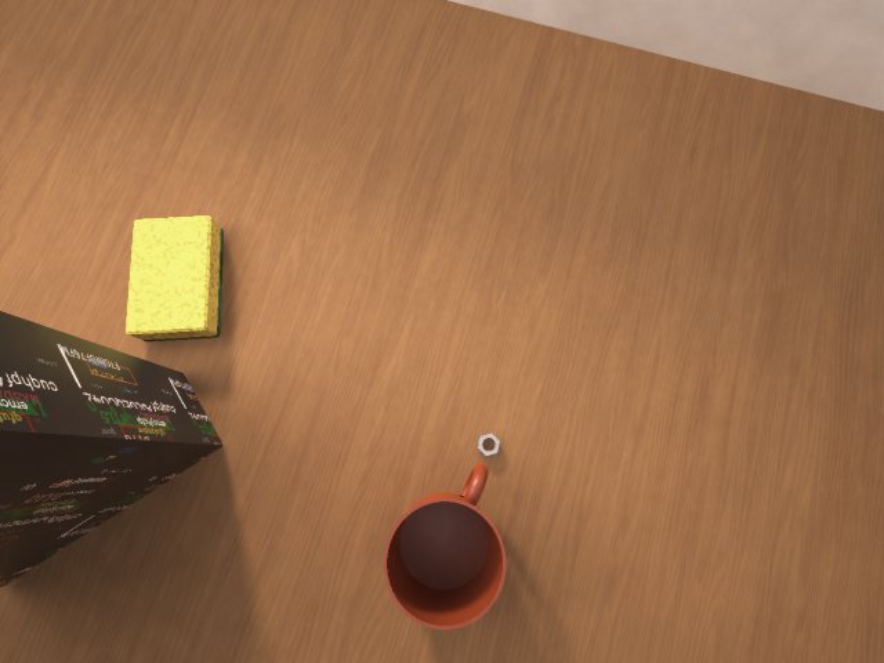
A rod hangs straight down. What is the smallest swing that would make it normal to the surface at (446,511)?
0 degrees
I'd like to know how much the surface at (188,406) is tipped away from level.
90 degrees
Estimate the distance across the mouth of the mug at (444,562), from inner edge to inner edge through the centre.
0.072 meters
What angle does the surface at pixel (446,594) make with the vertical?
3 degrees
